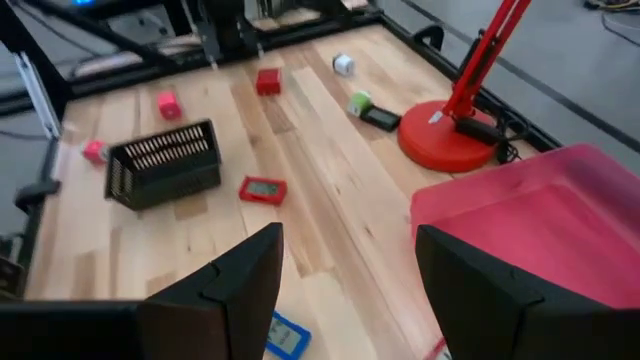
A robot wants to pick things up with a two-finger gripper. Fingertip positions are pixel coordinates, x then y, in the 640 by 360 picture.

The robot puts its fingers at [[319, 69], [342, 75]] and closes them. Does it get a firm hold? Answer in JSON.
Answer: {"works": false, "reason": "slips"}

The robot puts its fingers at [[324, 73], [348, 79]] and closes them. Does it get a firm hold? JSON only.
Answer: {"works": false, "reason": "misses"}

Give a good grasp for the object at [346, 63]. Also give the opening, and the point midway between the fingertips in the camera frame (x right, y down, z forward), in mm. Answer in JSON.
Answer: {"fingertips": [[330, 66], [355, 72]], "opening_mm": 60, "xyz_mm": [47, -231, 665]}

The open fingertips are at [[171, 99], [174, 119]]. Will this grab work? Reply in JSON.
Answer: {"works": true}

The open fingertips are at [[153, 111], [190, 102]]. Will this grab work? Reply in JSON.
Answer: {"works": true}

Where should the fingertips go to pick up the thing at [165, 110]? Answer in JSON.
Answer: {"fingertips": [[158, 112], [186, 106]]}

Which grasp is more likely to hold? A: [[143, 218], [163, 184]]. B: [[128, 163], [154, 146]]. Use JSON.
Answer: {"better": "A", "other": "finger_hits_object"}

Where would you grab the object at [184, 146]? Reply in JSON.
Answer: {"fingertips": [[206, 155], [233, 143]]}

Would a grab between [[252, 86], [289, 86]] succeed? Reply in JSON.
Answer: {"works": true}

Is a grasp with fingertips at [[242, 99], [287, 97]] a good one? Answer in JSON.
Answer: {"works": false, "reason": "misses"}

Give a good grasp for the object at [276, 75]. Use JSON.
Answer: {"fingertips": [[254, 85], [286, 83]]}

